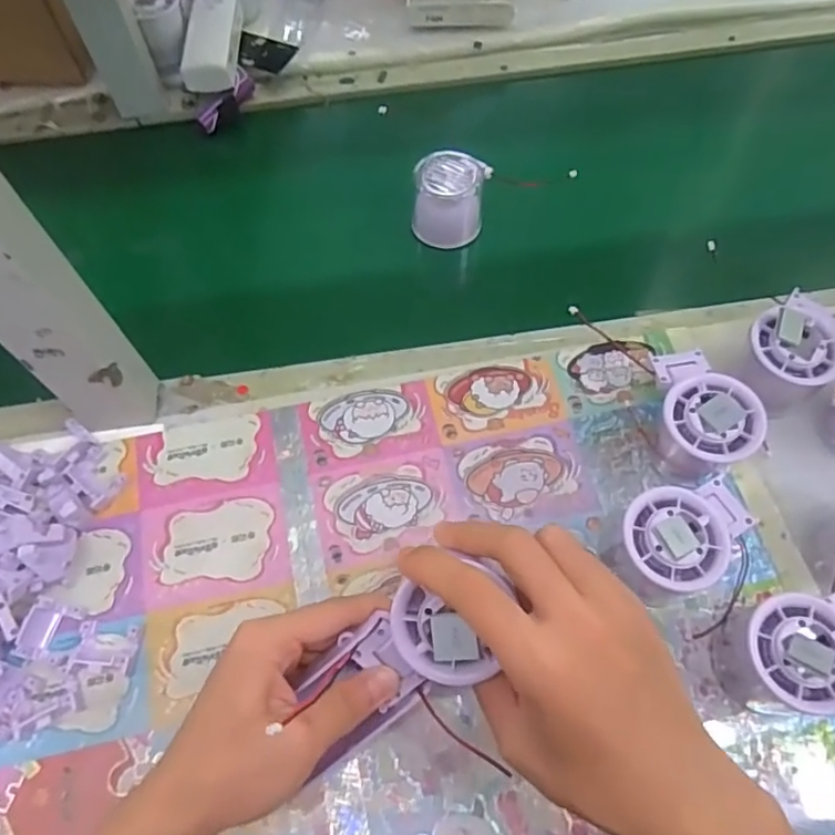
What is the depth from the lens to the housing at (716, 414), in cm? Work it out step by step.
Edge pixels: (696, 350), (696, 478)
True span parallel to the image plane ≈ 8.3 cm
Span in pixels = 478 − 350 = 128 px
Focal length ≈ 650 px
Depth = focal length × true span / span in pixels = 650 × 8.3 / 128 = 42.1 cm
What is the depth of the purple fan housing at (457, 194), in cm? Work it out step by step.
Edge pixels: (450, 150), (450, 250)
True span parallel to the image plane ≈ 8.3 cm
Span in pixels = 250 − 150 = 100 px
Depth = focal length × true span / span in pixels = 650 × 8.3 / 100 = 54.0 cm
